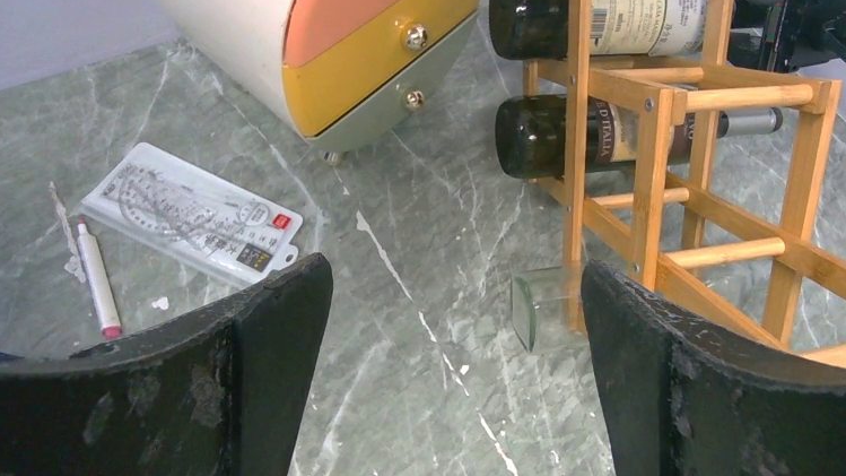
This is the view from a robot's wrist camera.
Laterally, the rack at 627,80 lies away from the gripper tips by 10.2 centimeters to the right.
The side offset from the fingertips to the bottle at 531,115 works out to 5.1 centimeters to the right.
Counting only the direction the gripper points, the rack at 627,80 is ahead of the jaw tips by 18.0 centimeters.
